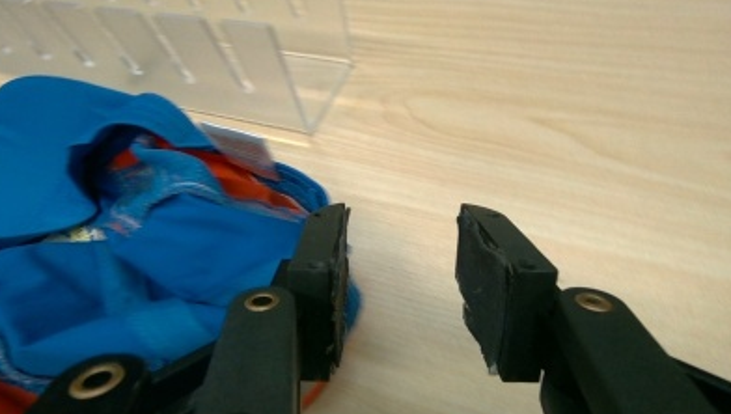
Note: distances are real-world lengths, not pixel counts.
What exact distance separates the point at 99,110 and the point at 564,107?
0.235m

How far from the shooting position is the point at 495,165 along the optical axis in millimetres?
198

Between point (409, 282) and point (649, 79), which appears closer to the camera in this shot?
point (409, 282)

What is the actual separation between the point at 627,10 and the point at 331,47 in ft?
0.612

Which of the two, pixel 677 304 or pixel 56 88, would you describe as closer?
pixel 677 304

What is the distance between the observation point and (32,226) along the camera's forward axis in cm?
18.3

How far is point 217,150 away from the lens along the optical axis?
0.164m

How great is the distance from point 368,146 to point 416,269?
76 mm

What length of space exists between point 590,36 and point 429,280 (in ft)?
0.611

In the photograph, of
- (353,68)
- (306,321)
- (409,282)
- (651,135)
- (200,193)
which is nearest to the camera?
(306,321)

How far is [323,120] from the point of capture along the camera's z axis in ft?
0.761

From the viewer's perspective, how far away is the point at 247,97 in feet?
0.717

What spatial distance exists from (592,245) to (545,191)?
0.032m

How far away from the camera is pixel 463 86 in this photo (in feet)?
0.762

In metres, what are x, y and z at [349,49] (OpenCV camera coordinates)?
(-0.010, -0.097, 0.251)

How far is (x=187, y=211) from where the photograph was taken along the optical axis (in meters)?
0.146

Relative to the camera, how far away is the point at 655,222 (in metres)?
0.171

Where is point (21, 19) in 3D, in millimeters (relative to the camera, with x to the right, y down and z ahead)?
(-201, -109, 237)

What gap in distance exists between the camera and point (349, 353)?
0.157 m

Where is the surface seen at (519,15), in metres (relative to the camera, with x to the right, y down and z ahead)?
(0.100, -0.124, 0.262)

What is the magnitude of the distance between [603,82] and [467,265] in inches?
7.21

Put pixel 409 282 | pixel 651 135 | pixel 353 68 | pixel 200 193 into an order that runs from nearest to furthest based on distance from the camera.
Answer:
pixel 200 193
pixel 409 282
pixel 651 135
pixel 353 68

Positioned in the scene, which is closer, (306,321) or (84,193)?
(306,321)
